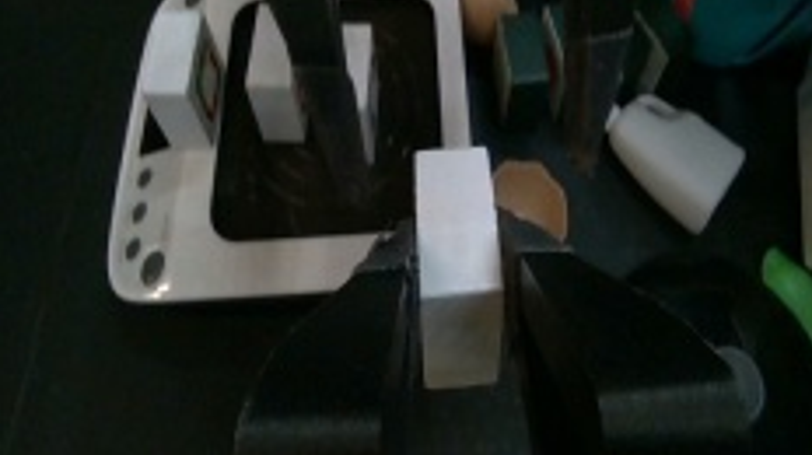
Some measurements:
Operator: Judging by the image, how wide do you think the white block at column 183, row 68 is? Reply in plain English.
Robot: In reality, the white block at column 183, row 68 is 1.6 in wide.
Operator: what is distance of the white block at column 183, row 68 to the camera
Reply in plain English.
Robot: The z-distance from the camera to the white block at column 183, row 68 is 10.5 in.
